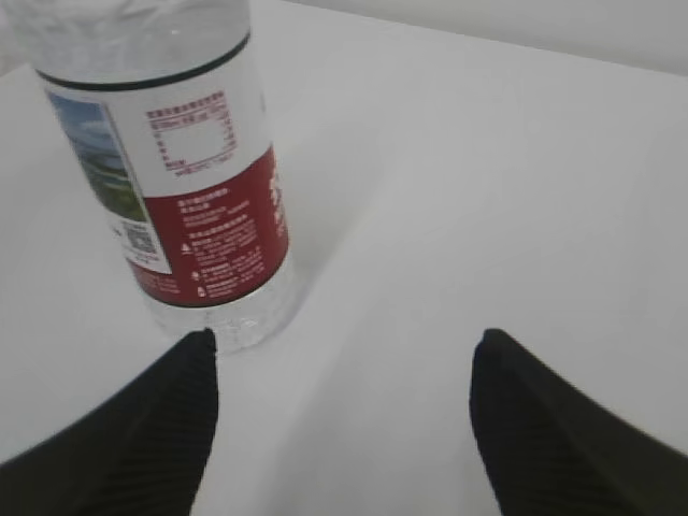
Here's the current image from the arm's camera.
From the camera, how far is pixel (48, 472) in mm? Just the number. 67
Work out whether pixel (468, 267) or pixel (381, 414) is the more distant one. pixel (468, 267)
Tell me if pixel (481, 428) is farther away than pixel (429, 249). no
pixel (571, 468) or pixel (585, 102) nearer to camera pixel (571, 468)
